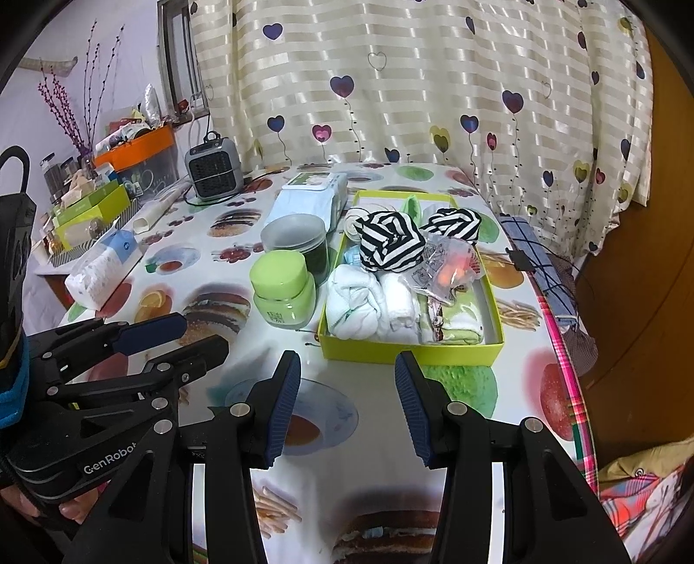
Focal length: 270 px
3D distance between pixel (411, 330) and pixel (553, 286):
551 millimetres
d(pixel (201, 222), pixel (332, 166)):
346 millimetres
lens-to-pixel (140, 446) distance:
51 millimetres
pixel (332, 166) depth beyond pixel (411, 330):
408 millimetres
pixel (353, 106) distance from viewpoint:
578 millimetres
Euclidean distance pixel (353, 106) to pixel (140, 446):
750 millimetres
pixel (553, 286) distance from viewpoint:
512 millimetres
